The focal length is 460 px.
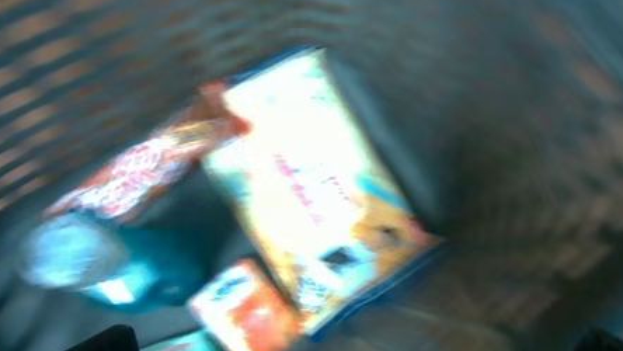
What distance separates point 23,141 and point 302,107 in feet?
0.670

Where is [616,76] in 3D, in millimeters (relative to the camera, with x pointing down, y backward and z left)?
(-49, -211, -150)

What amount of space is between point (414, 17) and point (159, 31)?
172mm

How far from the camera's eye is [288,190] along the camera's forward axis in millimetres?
380

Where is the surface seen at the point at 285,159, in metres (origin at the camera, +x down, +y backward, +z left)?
(-0.013, -0.388, 0.021)

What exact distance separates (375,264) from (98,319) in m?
0.222

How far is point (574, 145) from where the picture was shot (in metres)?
0.251

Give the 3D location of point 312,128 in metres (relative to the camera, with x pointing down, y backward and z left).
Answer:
(-0.040, -0.394, -0.002)

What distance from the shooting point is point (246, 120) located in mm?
402

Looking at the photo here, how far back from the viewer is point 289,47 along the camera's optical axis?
16.58 inches

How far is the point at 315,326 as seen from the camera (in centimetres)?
36.4

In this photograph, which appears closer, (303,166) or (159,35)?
(159,35)

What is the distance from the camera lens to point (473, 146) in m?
0.337

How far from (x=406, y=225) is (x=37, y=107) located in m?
0.271

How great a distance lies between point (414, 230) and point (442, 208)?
50mm

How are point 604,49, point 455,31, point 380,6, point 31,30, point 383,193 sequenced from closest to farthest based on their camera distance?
point 604,49 < point 31,30 < point 455,31 < point 380,6 < point 383,193

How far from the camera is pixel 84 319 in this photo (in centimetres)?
36.9

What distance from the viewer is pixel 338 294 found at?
36.2 cm

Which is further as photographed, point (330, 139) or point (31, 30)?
point (330, 139)

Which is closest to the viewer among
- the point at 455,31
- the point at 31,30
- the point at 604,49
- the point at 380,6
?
the point at 604,49

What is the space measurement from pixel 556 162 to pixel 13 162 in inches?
14.25

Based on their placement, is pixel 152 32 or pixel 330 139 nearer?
pixel 152 32

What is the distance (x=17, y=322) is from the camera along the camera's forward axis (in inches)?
14.35
